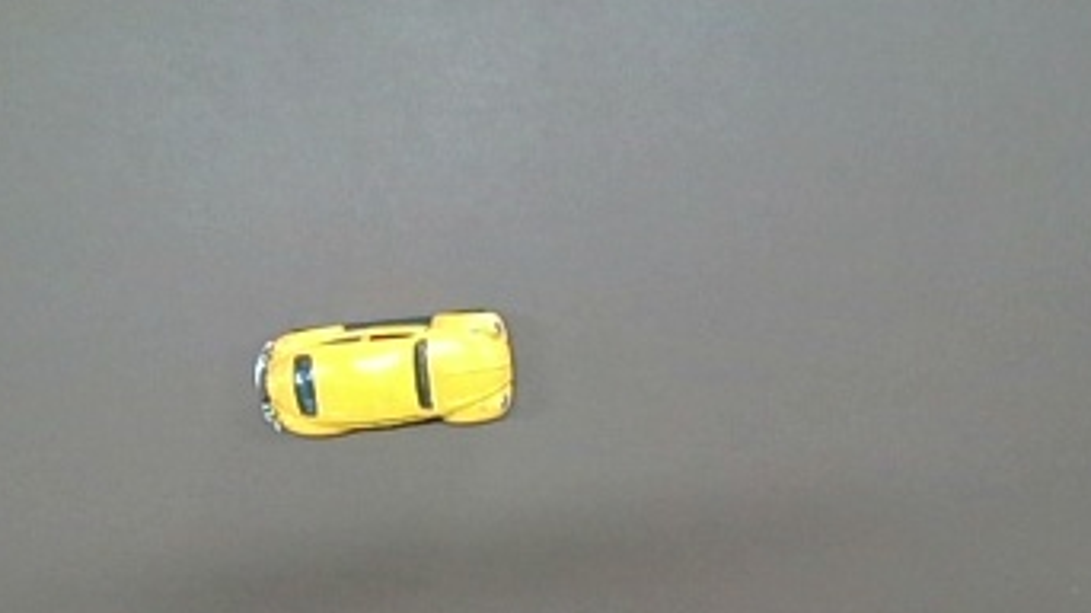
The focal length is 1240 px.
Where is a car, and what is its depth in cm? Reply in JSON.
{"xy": [358, 378], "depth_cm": 52.0}
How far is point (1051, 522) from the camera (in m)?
0.561
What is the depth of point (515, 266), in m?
0.542
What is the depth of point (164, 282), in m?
0.542
